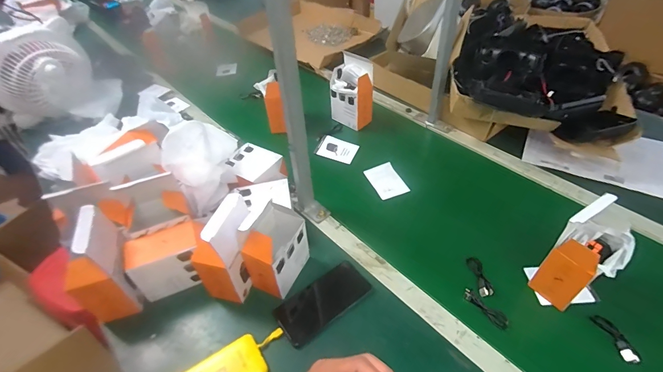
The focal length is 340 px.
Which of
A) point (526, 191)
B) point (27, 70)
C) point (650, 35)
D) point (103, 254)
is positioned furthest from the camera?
point (650, 35)

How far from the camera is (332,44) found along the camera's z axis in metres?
1.293

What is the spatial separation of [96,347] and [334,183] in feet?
2.585

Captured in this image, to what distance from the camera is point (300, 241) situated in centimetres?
57.4

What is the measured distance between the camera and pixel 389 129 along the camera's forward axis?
2.979 ft

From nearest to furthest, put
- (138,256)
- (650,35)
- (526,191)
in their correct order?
(138,256)
(526,191)
(650,35)

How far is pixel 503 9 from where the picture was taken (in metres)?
0.951

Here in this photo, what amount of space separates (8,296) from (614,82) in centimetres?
207.8

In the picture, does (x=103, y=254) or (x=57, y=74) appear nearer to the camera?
(x=103, y=254)

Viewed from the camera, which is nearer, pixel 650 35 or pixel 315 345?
pixel 315 345

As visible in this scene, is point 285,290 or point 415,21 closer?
point 285,290

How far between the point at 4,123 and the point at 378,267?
1.216m

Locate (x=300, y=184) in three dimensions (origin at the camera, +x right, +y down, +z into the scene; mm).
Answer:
(-61, -4, 671)

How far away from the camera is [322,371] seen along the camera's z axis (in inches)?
14.68

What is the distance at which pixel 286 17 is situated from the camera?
1.553ft

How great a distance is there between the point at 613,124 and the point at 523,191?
0.234m

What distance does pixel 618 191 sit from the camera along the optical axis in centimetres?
74.6

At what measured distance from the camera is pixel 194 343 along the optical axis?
527 mm

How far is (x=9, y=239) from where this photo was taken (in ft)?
3.929

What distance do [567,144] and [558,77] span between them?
186 mm

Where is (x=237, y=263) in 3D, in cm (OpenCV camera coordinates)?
(-14.6, 12.0, 53.1)

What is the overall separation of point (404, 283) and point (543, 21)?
93.3 centimetres

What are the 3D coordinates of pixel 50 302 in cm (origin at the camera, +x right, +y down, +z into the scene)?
(-74.3, 30.8, 90.7)
